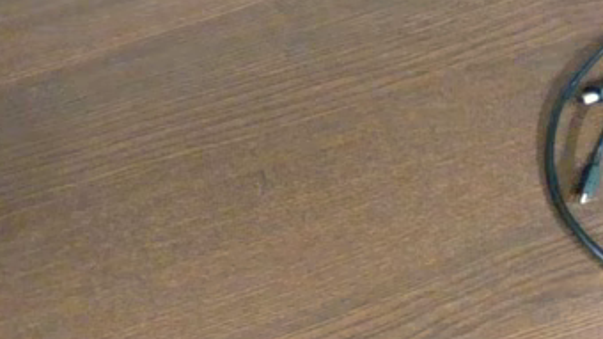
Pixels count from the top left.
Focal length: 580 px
Q: How much distance separates the camera from the spot at pixel (318, 267) (cm)?
A: 37.3 centimeters
Q: Camera distance of the spot at pixel (371, 208) (cm)?
A: 38.3 centimeters
Q: If I'm looking through this camera, how far away is the spot at pixel (323, 164) (cm)?
A: 39.9 centimeters
Q: Which is farther away in this picture, the spot at pixel (289, 260) or the spot at pixel (199, 43)?
A: The spot at pixel (199, 43)
Q: Can you tell how far the spot at pixel (116, 197) is from the camera (cm)?
A: 41.0 centimeters
Q: what is distance between the spot at pixel (289, 260) and the spot at pixel (371, 208)
Report lengths in cm.
A: 6.4 centimeters
Q: Distance between the spot at pixel (318, 267) and the spot at pixel (199, 43) please
Report lengths in cm.
A: 19.5 centimeters
